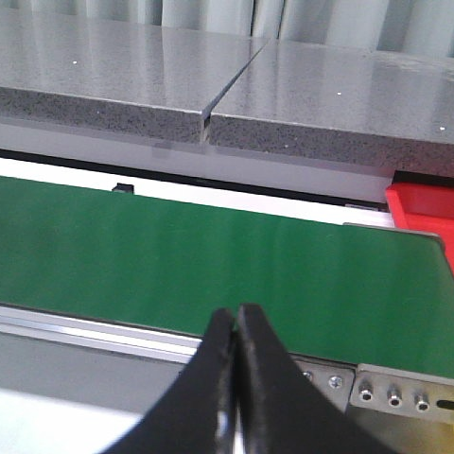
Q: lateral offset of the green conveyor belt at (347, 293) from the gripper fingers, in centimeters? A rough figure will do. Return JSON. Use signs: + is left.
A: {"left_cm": -7}
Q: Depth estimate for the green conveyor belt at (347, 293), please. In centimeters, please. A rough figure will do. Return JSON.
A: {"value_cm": 30}
